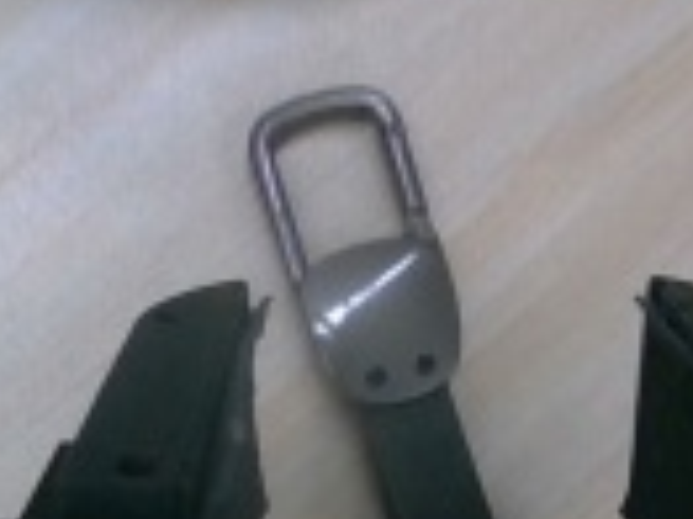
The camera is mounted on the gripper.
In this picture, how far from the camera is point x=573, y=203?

16.5 centimetres

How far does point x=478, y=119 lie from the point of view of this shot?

16.4 centimetres

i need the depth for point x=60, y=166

15.5 centimetres

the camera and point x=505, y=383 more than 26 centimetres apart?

nope

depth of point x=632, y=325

16.5 centimetres

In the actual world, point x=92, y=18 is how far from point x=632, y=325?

8.7 centimetres

